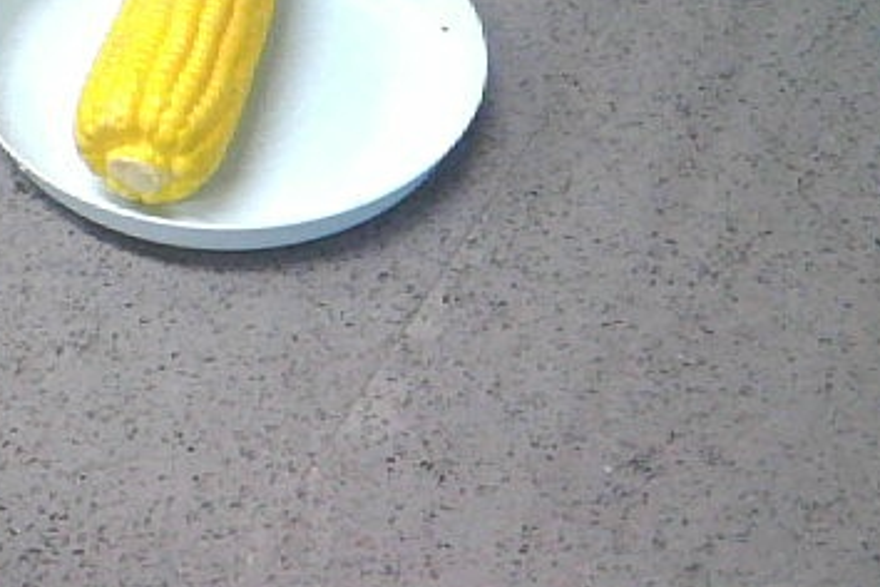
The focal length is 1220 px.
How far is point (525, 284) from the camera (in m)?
0.41
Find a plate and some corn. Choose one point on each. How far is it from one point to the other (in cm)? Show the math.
Plate: at (369, 103), depth ~ 44.9 cm
Corn: at (185, 48), depth ~ 39.3 cm
Offset in the image plane ~ 6.3 cm
Depth offset = 44.9 - 39.3 = 5.6 cm
Total distance = sqrt(offset in the image plane**2 + depth offset**2) = sqrt(6.3**2 + 5.6**2) = 8.4 cm
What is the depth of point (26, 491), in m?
0.35
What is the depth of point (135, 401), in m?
0.37
